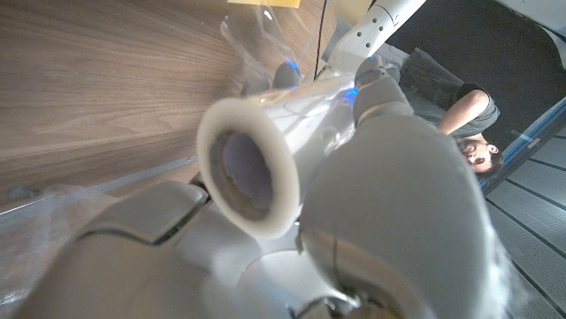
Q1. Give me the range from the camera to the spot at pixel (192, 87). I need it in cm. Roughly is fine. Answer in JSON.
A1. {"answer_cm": 33}

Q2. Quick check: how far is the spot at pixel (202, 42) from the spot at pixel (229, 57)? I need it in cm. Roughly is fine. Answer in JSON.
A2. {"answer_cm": 7}

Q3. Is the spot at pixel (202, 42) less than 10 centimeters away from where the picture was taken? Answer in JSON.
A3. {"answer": false}

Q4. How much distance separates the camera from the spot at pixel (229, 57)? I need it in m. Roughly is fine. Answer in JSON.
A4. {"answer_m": 0.37}

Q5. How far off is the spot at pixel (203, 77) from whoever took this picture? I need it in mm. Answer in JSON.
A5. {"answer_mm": 340}

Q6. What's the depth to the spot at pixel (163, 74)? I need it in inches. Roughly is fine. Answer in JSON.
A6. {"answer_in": 11}

